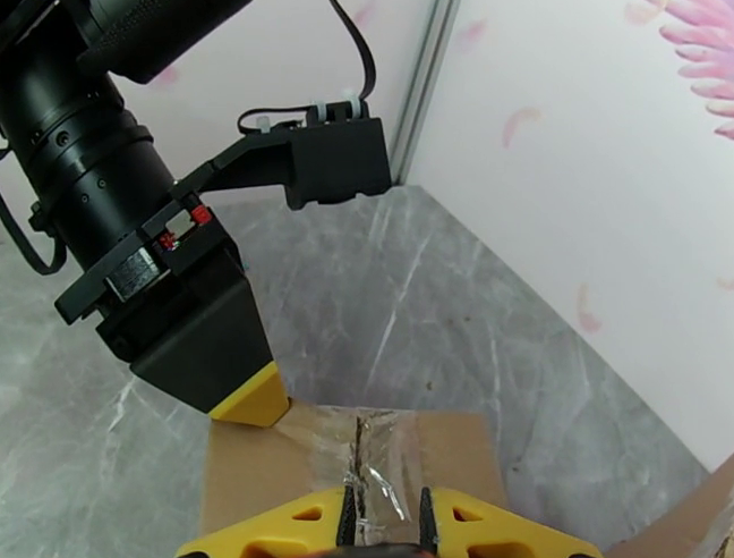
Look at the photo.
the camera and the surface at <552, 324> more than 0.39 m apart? yep
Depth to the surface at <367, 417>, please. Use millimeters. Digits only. 213
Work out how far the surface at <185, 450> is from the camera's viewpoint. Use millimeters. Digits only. 340
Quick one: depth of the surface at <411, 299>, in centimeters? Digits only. 55.2
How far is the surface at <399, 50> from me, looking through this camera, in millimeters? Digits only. 671
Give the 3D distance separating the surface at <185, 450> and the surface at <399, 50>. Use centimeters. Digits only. 61.6
